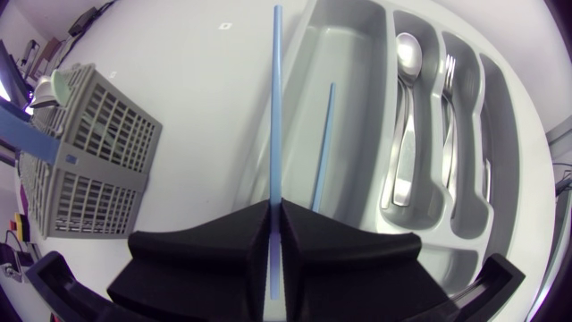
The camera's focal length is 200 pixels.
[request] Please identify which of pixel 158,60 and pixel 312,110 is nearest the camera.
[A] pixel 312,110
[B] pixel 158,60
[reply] A
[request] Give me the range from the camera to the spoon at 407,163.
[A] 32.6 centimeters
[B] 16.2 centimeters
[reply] B
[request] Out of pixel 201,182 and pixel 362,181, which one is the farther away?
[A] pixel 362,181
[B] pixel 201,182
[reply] B
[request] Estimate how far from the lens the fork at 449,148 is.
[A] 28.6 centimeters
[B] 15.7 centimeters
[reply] B
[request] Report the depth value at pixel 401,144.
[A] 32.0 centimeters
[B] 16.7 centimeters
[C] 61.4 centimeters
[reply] B
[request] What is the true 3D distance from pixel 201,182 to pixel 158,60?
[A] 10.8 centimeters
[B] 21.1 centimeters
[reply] B
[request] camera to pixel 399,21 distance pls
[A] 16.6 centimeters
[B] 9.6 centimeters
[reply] A
